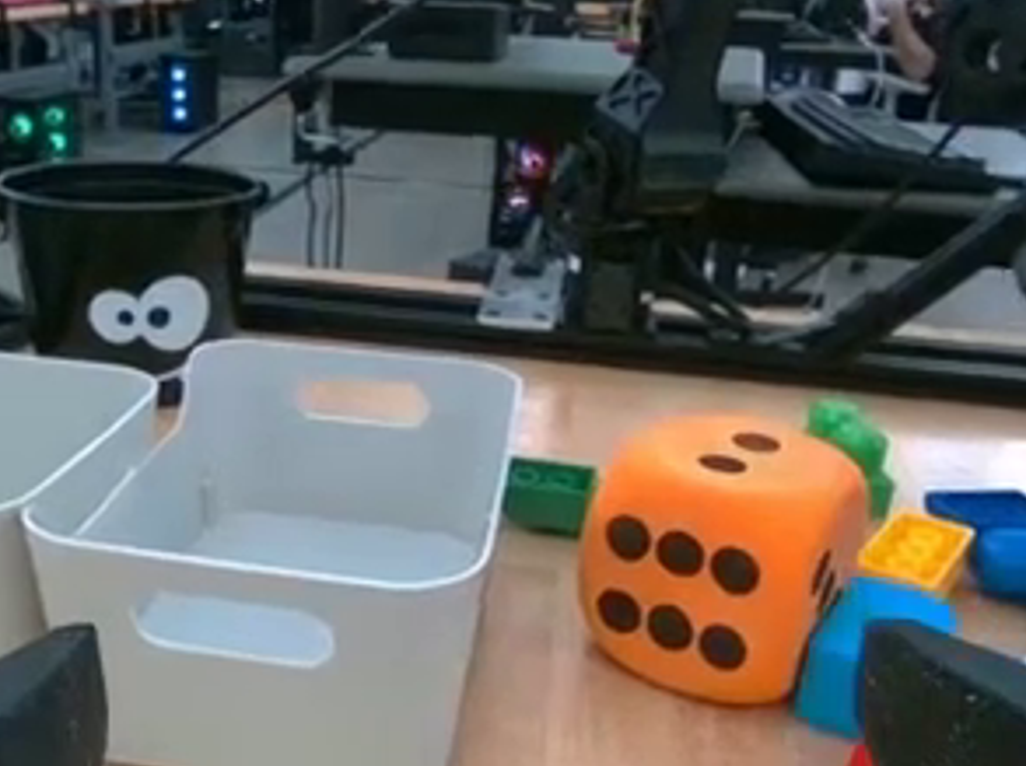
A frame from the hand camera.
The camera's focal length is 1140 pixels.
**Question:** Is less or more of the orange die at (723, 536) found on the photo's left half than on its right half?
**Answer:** less

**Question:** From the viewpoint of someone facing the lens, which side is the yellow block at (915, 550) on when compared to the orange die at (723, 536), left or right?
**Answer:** left

